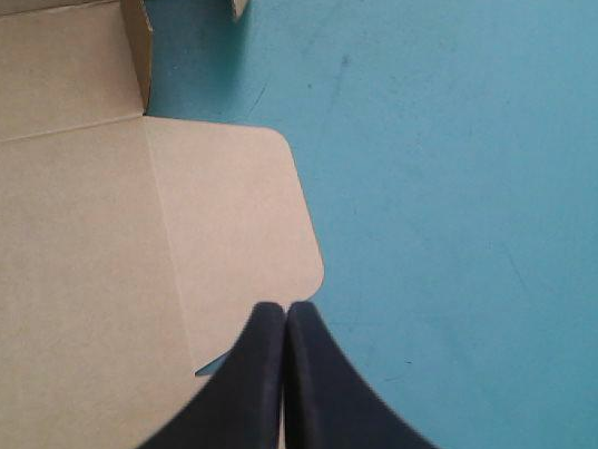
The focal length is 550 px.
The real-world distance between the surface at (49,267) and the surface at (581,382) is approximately 14.0in.
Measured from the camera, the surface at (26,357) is 12.9in away.
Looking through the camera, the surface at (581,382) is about 15.0in away.
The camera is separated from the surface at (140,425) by 12.9in.
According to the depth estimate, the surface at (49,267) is 13.6in from the camera.
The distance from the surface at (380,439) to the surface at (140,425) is 11.4in.
